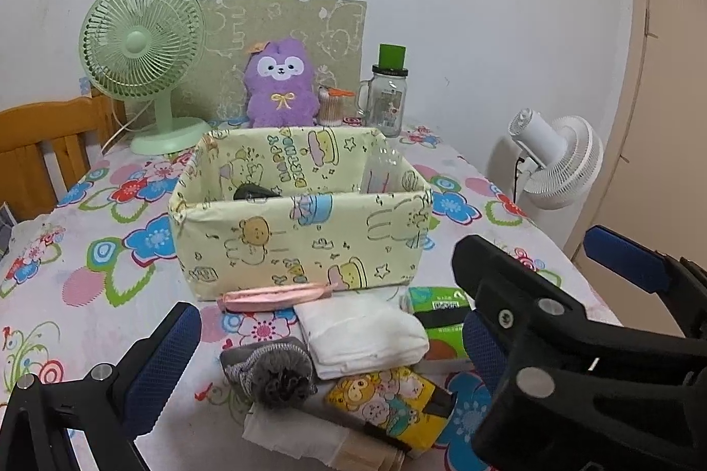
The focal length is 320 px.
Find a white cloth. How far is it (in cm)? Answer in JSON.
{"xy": [362, 334], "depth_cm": 18.3}
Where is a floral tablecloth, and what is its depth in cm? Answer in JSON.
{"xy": [70, 267], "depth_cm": 25.6}
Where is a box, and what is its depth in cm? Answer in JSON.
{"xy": [301, 236], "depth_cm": 22.0}
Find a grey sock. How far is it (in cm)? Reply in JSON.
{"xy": [271, 370], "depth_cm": 15.6}
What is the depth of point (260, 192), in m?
0.318
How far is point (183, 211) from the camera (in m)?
0.191
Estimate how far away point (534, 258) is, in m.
0.318
